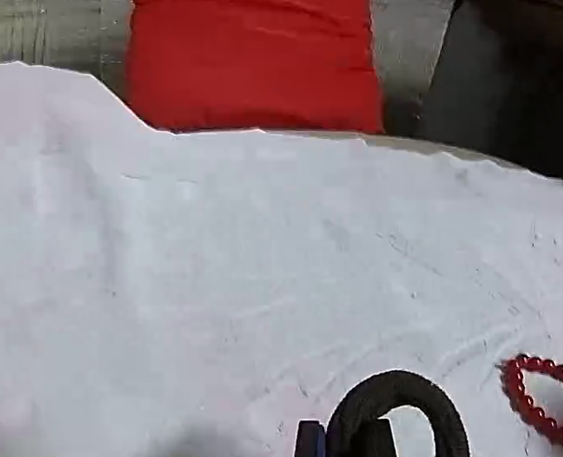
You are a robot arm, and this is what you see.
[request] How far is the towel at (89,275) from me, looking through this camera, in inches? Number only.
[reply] 12.1
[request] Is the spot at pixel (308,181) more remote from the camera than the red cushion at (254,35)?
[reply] no
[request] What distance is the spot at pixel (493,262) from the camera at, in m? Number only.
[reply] 0.387
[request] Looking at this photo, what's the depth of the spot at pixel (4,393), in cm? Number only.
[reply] 21.5
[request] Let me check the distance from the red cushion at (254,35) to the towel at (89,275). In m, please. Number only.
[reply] 0.538
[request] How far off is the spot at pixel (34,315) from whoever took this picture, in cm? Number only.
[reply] 26.8
